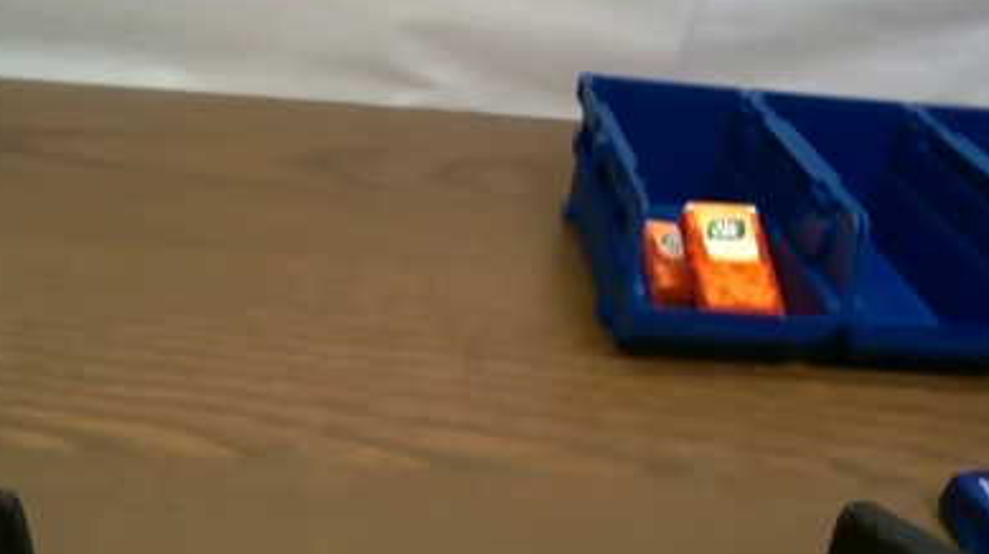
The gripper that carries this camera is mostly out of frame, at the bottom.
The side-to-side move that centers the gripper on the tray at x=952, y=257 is 26 cm right.
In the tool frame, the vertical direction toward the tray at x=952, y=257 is down.
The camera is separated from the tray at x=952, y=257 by 43 cm.
